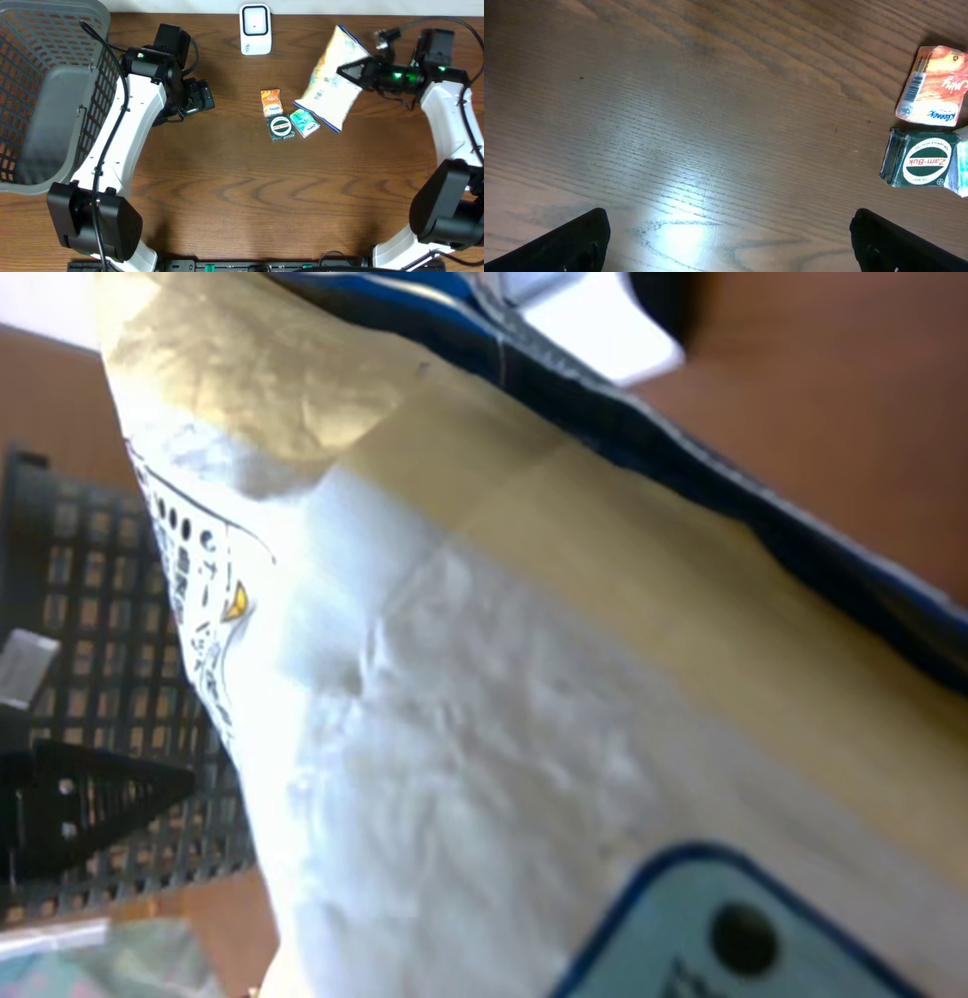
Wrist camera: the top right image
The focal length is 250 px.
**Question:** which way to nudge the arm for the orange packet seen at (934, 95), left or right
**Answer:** right

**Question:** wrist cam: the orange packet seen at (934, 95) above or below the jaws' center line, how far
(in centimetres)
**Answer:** 0.4 centimetres up

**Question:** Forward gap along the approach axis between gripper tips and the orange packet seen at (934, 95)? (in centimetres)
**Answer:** about 16.1 centimetres

